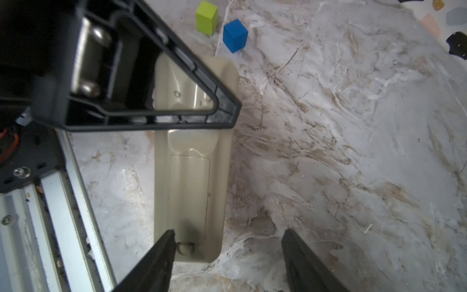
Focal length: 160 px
> Relative to my gripper, is the blue block seen at [236, 32] on the left or the right?
right
> How far must I translate sideways so my jaws align with the green block seen at [206, 12]?
left by 3.4 centimeters
> Operator here: in the gripper camera, should I jog up or down to aim at the green block seen at [206, 12]?
up
> Estimate the vertical offset, in the tool frame, from the end-effector axis to the blue block seen at [236, 32].
up by 11.8 centimeters
